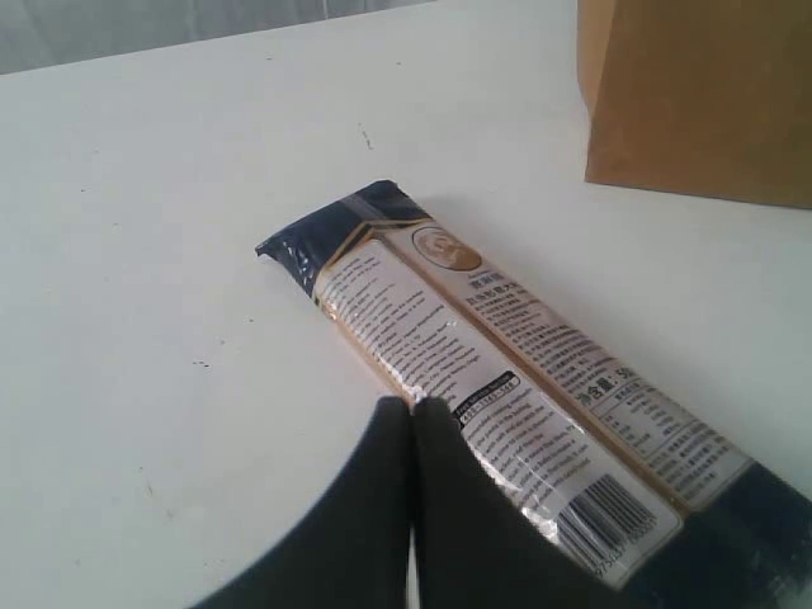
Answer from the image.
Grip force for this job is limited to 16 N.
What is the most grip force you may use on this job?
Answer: 16 N
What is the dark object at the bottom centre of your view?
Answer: Part of the gripper
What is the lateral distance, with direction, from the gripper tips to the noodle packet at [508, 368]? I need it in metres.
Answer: 0.043 meters to the right
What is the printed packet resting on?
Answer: The packet is lying on a white surface.
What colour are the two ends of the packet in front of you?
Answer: Dark navy blue
